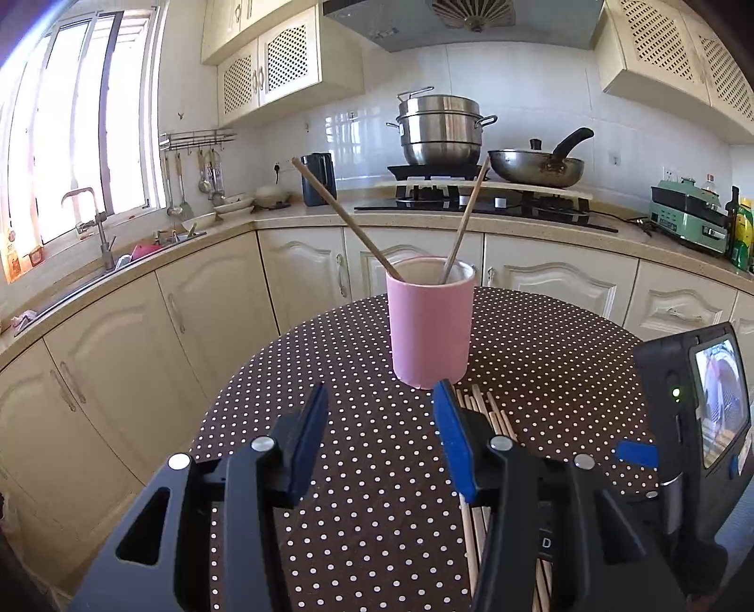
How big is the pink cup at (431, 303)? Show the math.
Physical span ≈ 13.4 cm
Opposite edges: (431, 256), (431, 388)
Span in pixels = 388 - 256 = 132 px
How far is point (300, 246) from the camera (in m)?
0.94
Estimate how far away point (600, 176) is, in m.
0.81
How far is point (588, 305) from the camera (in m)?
0.58
